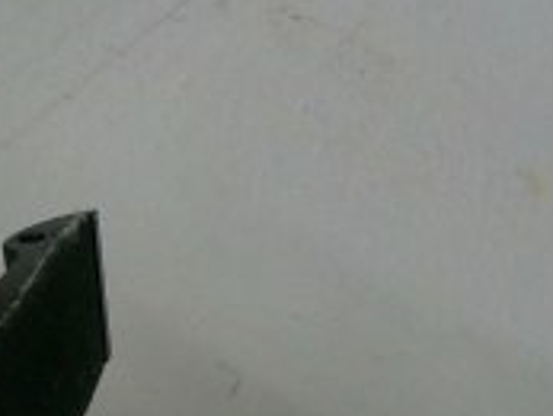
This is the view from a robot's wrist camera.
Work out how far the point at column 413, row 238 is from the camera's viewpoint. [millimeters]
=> 177 mm
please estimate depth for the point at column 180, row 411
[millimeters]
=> 147 mm
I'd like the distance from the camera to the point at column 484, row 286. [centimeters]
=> 16.8 cm
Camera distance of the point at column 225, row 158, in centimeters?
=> 19.2 cm
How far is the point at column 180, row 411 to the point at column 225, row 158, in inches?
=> 2.9 in
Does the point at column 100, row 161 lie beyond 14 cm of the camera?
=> yes
